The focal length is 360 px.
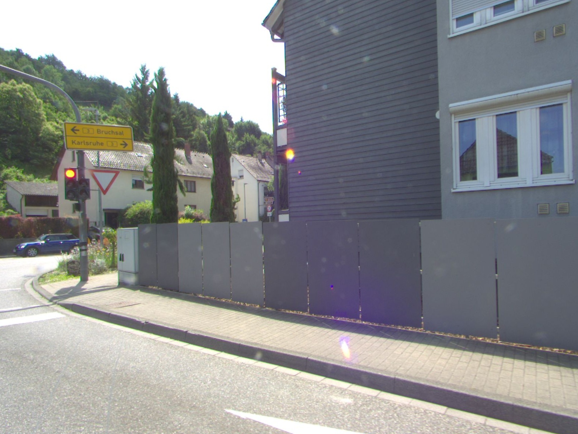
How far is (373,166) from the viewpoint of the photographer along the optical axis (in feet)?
27.9

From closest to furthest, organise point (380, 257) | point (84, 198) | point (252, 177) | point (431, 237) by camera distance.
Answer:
point (431, 237)
point (380, 257)
point (84, 198)
point (252, 177)

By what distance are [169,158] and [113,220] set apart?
30.0 metres

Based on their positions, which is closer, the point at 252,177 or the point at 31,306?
the point at 31,306

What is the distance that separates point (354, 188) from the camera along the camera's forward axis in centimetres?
882

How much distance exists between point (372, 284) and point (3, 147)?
74898 millimetres

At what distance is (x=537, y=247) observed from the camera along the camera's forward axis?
394 centimetres

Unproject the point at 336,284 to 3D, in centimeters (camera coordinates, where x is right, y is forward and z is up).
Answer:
(72, 541, -97)

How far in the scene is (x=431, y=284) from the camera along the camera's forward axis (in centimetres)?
460

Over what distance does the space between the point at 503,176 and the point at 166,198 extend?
8.38 meters

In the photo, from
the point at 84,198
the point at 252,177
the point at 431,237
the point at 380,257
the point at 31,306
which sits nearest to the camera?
the point at 431,237

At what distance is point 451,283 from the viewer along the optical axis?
14.6 ft

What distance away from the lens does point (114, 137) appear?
11309 millimetres

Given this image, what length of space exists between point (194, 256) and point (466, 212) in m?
5.29

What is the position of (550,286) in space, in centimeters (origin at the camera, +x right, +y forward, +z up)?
(293, 387, -74)

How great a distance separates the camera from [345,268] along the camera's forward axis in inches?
211

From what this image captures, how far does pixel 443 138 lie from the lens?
6394 mm

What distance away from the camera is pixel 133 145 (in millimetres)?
11543

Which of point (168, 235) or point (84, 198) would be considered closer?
point (168, 235)

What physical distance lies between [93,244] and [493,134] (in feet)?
47.0

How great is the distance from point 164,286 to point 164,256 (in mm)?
635

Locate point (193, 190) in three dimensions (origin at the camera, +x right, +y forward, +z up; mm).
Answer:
(-11344, 44335, 3068)
